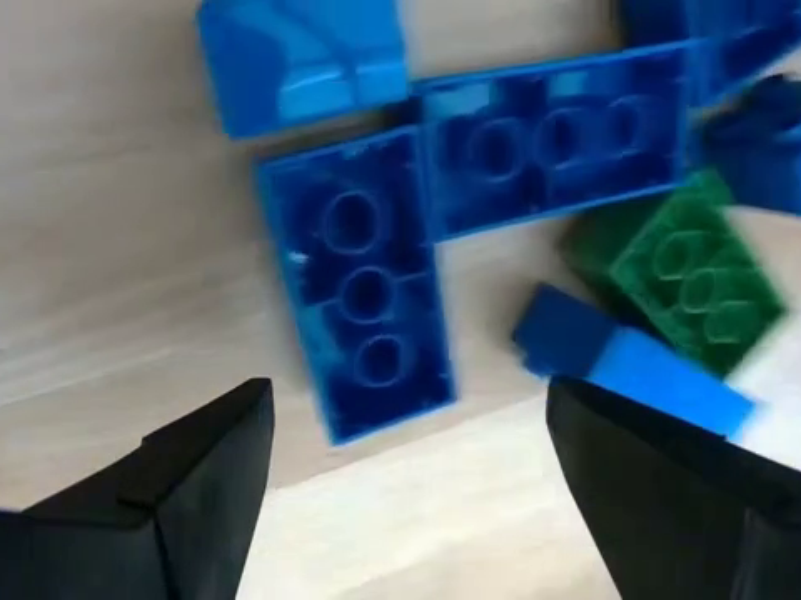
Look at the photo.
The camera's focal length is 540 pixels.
Query: How far must the jaws travel forward to reach the level of the blue block at x=342, y=190?
Result: Approximately 0.7 centimetres
Query: How far is the green block at x=658, y=250 beyond where the jaws currently end, along the gripper axis?
Result: Approximately 3.3 centimetres
Query: Camera view: the green block at x=658, y=250 left or right of the gripper?
Result: Right
Query: Left or right: where is the blue block at x=342, y=190 relative to the jaws?
Result: Left
